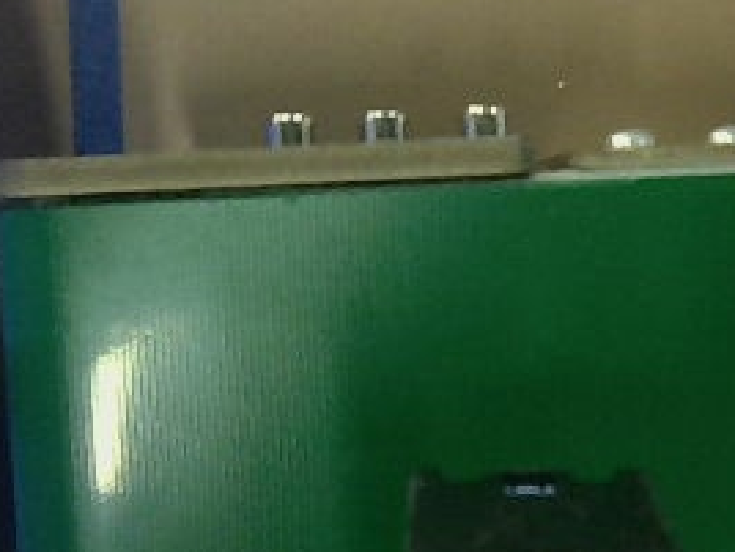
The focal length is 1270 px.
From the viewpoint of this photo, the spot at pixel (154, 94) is 25.0 cm away.
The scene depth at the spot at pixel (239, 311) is 18.0 cm.
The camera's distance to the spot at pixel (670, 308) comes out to 17.6 cm.
